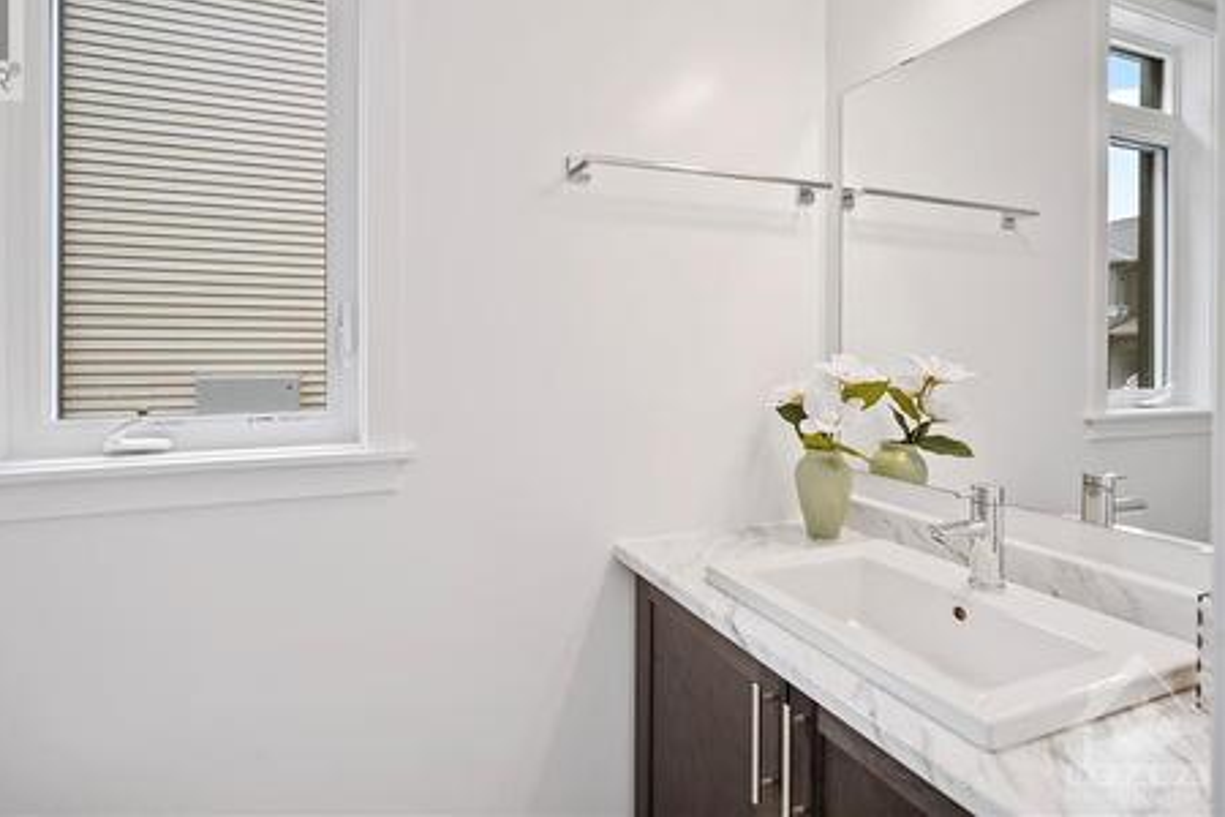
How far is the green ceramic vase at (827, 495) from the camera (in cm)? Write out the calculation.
Opposite edges: (823, 450), (823, 541)
True size ≈ 18.4 cm
Size in pixels = 541 − 450 = 91 px
Focal length ≈ 660 px
Distance = focal length × true size ÷ size in pixels = 660 × 18.4 ÷ 91 = 133.5 cm
